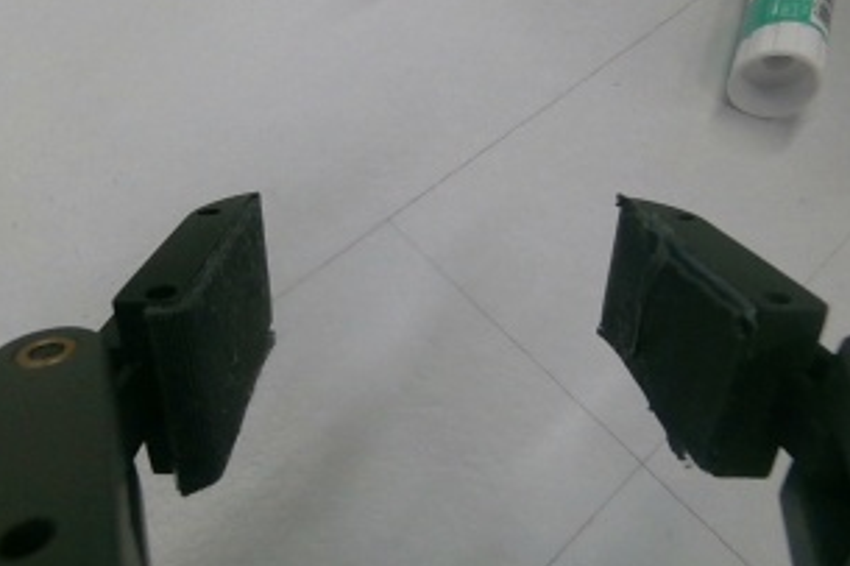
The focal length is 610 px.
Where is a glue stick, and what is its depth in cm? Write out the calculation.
Pixel: (784, 34)
Edges: (739, 26), (825, 47)
Size in pixels = √((825 - 739)² + (47 - 26)²) = 89 px
Actual size ≈ 2.6 cm
Depth = focal length · actual size / size in pixels = 610 · 2.6 / 89 = 17.8 cm
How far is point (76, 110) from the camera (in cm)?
19.2
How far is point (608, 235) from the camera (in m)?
0.174
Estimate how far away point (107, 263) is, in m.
0.166
